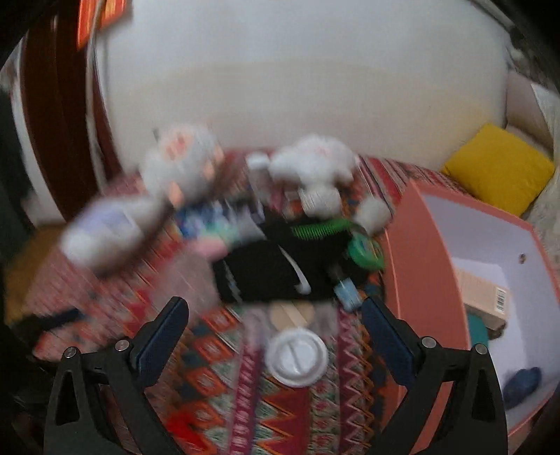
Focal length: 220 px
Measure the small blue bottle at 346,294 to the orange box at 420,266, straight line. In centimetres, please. 9.4
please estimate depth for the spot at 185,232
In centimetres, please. 35.3
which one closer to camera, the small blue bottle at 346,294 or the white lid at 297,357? white lid
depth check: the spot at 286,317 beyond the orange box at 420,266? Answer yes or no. yes
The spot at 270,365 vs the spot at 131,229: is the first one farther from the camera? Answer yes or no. no
